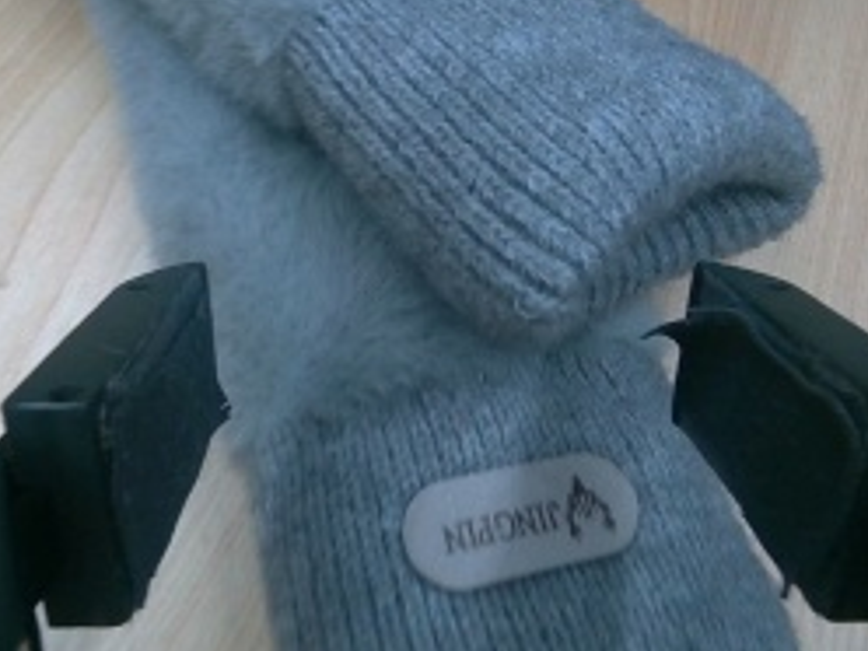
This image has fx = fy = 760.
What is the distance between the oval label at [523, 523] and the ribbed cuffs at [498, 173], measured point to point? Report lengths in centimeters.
6.1
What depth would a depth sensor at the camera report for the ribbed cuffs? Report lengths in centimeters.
13.0
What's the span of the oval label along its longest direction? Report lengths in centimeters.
4.3
